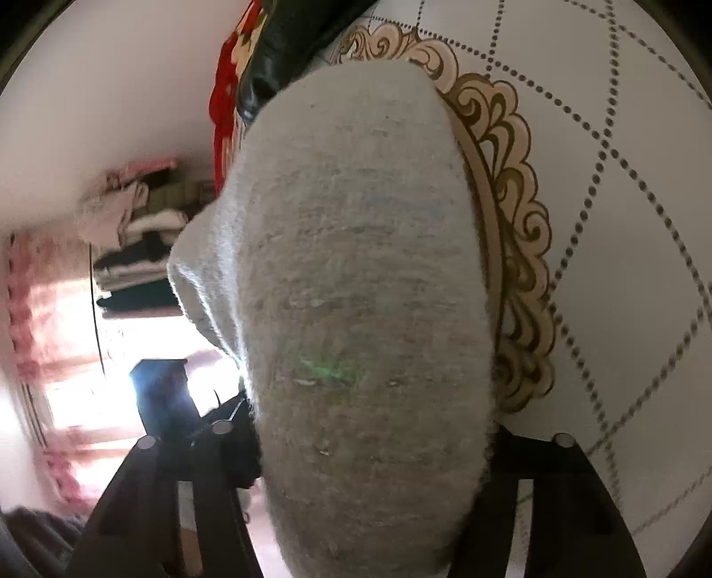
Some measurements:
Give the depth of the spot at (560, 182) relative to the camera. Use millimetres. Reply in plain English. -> Looking through the camera, the spot at (560, 182) is about 66 mm away.
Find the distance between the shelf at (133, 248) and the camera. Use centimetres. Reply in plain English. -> From the viewpoint of this photo, the shelf at (133, 248) is 113.6 cm away.
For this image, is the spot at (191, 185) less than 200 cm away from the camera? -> Yes.
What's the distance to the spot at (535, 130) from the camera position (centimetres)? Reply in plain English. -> The spot at (535, 130) is at a depth of 6.7 cm.
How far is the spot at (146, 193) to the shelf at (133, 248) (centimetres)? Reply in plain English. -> As the crow flies, the spot at (146, 193) to the shelf at (133, 248) is 32.7 cm.
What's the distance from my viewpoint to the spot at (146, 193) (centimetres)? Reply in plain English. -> The z-distance from the camera to the spot at (146, 193) is 113.0 cm.
